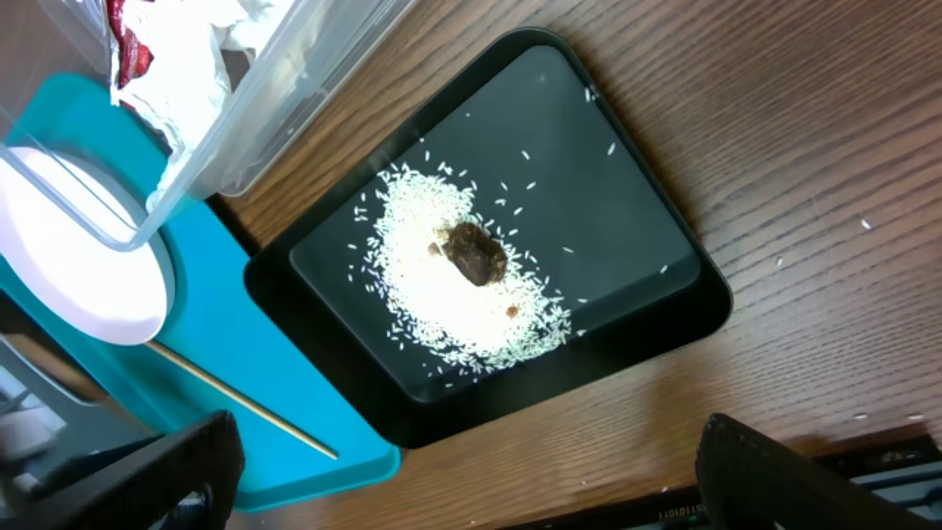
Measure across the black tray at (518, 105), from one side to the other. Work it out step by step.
Real span: about 19.7 cm
Edges: (389, 139), (558, 394)
Span in pixels = sqrt((558 - 389)^2 + (394 - 139)^2) = 306 px
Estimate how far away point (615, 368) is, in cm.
29.1
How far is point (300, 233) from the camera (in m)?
0.35
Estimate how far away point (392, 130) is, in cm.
29.5
